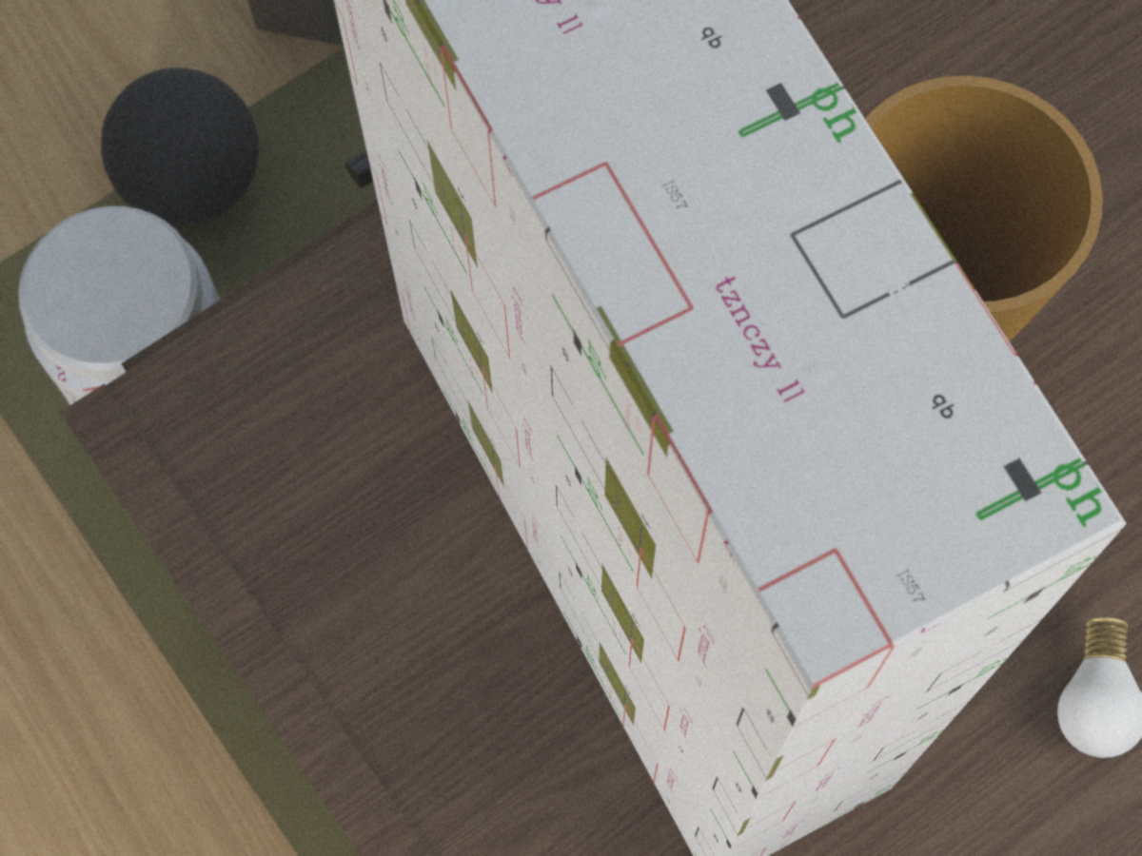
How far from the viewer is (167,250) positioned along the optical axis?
748mm

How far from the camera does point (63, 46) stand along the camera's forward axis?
35.62 inches

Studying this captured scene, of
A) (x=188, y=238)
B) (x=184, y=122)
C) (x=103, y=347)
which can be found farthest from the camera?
(x=188, y=238)

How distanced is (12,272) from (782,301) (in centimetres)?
59.6

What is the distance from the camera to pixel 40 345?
2.421 feet

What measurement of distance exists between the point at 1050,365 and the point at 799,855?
0.170 metres

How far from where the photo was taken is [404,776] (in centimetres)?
58.1

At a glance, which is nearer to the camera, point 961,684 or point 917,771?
point 961,684

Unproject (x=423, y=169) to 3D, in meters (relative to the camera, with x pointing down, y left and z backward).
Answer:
(-0.057, 0.032, -0.444)

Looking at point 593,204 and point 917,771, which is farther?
point 917,771

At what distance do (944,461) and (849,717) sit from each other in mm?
66

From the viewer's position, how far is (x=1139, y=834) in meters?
0.575

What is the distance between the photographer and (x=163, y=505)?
0.608 m

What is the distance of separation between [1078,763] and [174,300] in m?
0.361

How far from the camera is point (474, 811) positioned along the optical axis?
1.896ft

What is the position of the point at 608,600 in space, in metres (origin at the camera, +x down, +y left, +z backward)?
(0.042, -0.009, -0.489)

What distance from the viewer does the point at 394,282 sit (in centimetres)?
63.2

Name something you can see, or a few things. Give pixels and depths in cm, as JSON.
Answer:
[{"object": "ball", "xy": [180, 145], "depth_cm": 81.9}]
